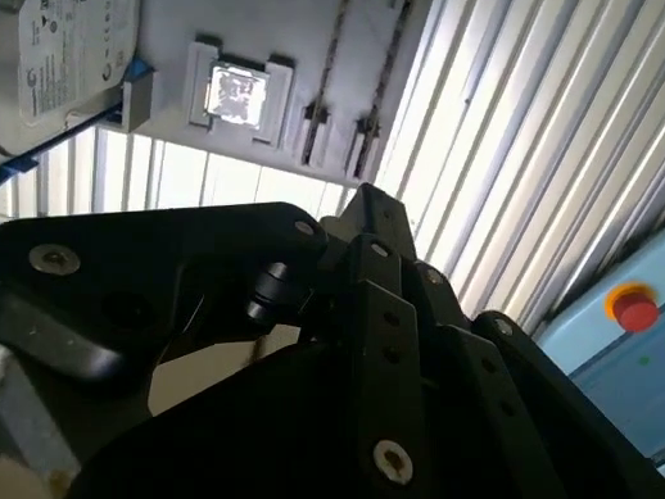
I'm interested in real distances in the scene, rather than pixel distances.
What is the direct line distance between the spot at pixel <453, 326> and the spot at pixel <483, 361>? 0.010 m
Depth reading at the spot at pixel <319, 140>? 0.326 m
Give the 3D distance separating the spot at pixel <375, 413> and the spot at pixel <452, 223>. 0.331 m
how far the spot at pixel <593, 98> from the spot at pixel <319, 140> 0.189 m
Estimate the distance between the camera and the spot at pixel <452, 223>. 0.386 m
